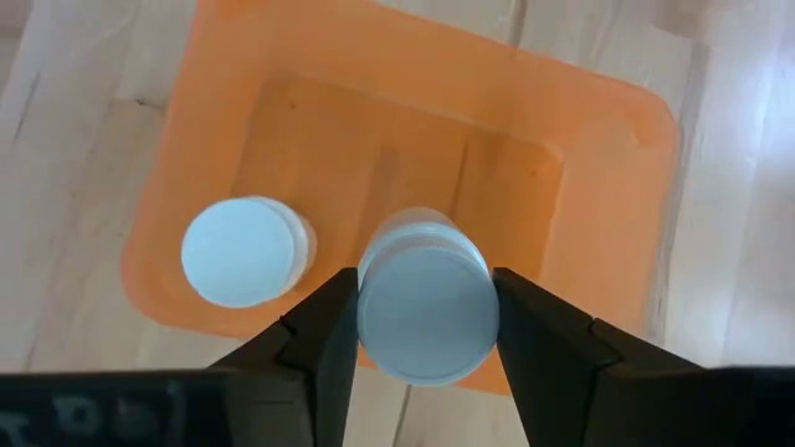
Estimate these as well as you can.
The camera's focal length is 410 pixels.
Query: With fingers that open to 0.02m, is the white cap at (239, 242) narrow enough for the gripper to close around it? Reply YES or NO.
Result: NO
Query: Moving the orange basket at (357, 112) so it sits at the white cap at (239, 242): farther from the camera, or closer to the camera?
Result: closer
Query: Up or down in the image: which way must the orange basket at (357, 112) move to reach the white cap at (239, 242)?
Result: down
